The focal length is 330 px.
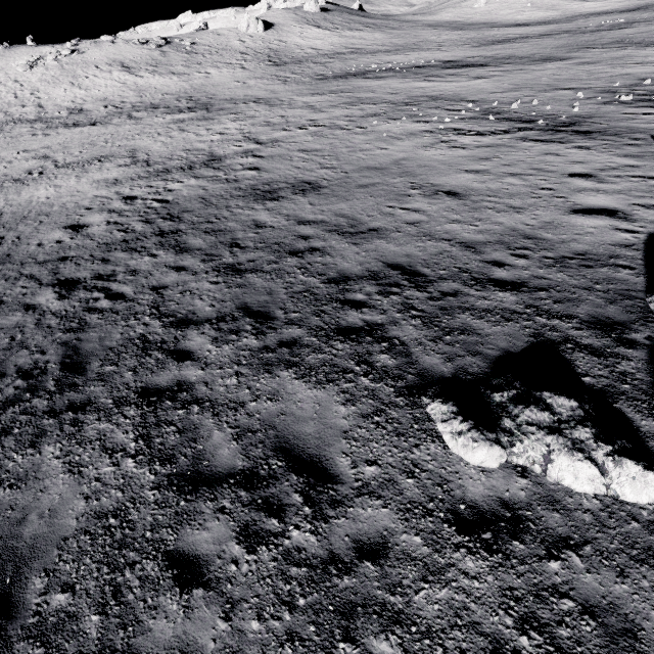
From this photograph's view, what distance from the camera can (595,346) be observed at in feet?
20.5

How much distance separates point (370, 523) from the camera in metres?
4.29

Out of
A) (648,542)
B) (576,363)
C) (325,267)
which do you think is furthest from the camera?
(325,267)

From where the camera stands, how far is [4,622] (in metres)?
3.80

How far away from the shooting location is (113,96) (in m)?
35.8

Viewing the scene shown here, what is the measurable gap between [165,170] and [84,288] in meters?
11.9

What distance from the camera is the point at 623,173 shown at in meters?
12.2

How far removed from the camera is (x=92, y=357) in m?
7.31

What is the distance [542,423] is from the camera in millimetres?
4879

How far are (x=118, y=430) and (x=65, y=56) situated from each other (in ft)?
208

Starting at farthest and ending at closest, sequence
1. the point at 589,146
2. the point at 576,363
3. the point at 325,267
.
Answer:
the point at 589,146 > the point at 325,267 > the point at 576,363

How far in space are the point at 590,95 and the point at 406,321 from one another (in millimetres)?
24599

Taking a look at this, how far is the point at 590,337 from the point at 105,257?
46.0 feet

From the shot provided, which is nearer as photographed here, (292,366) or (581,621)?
(581,621)

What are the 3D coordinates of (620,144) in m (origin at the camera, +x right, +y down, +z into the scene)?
(12.75, -7.92, 14.20)

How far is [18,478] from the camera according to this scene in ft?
17.0

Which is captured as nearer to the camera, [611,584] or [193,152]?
[611,584]

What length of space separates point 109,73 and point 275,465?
187 feet

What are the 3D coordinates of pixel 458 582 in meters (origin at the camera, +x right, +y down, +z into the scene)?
(1.49, 2.91, 3.72)

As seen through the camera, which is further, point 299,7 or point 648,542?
point 299,7

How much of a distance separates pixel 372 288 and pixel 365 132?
616 inches

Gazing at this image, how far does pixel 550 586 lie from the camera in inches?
142

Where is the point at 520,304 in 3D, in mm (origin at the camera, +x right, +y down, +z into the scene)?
(4404, -523, 7438)
